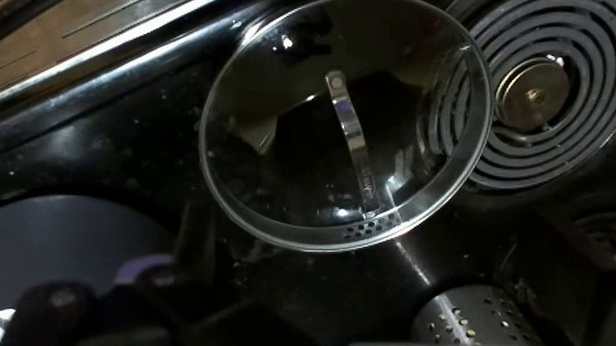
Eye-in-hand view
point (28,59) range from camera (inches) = 18.1
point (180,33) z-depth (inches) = 15.6
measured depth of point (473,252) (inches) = 22.9
